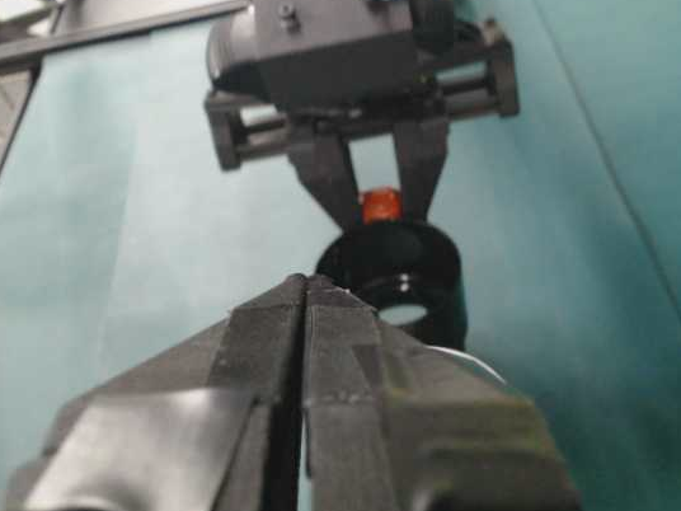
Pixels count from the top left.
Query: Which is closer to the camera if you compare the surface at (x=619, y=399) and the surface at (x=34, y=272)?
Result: surface at (x=619, y=399)
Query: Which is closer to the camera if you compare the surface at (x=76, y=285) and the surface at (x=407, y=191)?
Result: surface at (x=407, y=191)
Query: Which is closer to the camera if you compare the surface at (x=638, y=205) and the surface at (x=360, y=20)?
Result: surface at (x=360, y=20)
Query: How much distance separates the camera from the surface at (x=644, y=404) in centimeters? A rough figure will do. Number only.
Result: 39
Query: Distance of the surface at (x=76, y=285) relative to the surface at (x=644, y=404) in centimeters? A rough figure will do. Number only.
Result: 37
